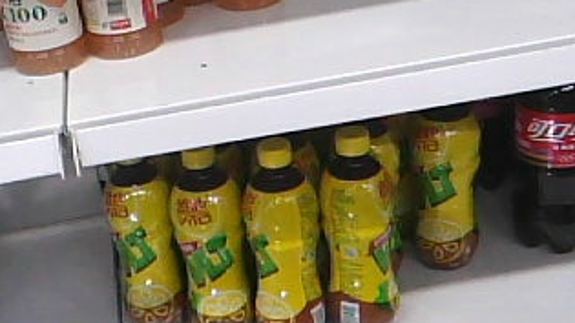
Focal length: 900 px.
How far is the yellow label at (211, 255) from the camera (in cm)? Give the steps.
Actual size ≈ 5.5 cm
Endpoints: (182, 258), (242, 252)
Apparent size = √((242 − 182)² + (258 − 252)²) = 60 px
Distance = focal length × actual size / apparent size = 900 × 5.5 / 60 = 82.5 cm
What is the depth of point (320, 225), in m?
0.821
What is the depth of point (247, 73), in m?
0.696
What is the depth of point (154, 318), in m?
0.888
